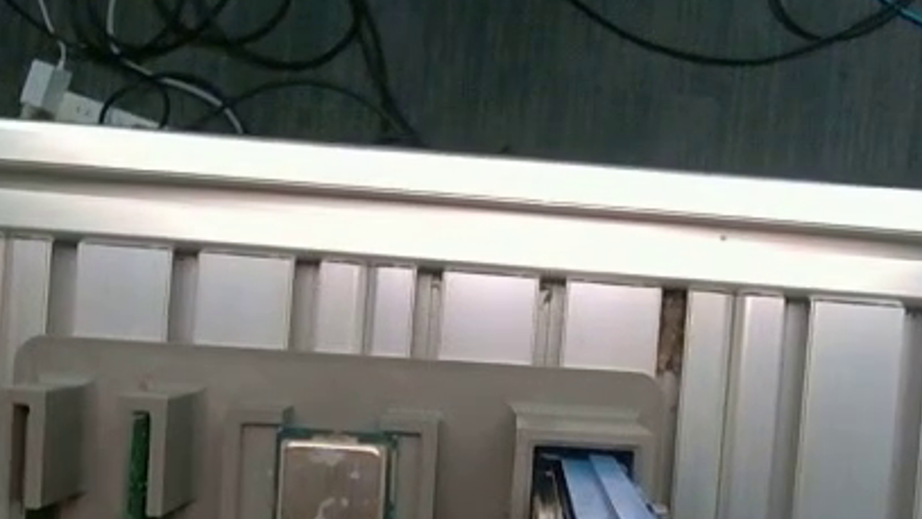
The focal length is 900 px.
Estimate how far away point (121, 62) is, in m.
1.126
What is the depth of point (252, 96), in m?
1.123
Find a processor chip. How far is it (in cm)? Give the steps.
Location: (331, 506)
Edges: (276, 489), (389, 494)
Span in pixels = √((389 − 276)² + (494 − 489)²) = 113 px
Actual span ≈ 3.4 cm
Depth = focal length × actual span ÷ span in pixels = 900 × 3.4 ÷ 113 = 27.1 cm
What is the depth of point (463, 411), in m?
0.281
